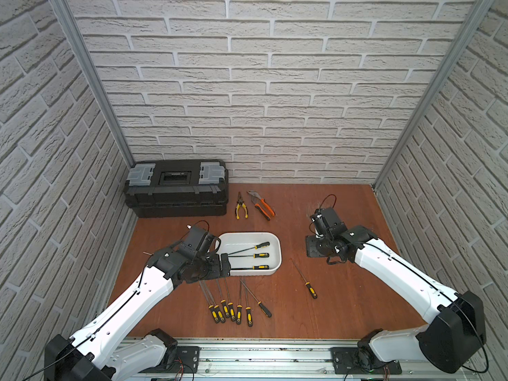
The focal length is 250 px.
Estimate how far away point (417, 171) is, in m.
0.984
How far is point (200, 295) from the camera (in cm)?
88.4
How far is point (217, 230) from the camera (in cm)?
106.5
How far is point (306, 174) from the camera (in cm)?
122.5
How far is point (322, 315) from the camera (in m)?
0.846
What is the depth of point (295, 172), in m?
1.222
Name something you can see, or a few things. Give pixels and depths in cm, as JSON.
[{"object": "flat file", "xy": [212, 309], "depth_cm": 85.0}, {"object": "black handled round file", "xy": [267, 312], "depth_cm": 84.0}, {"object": "black plastic toolbox", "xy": [199, 187], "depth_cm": 97.9}, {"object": "yellow handled pliers", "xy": [240, 202], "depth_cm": 114.4}, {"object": "orange handled pliers", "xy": [257, 200], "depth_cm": 116.0}]
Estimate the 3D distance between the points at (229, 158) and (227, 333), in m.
0.730
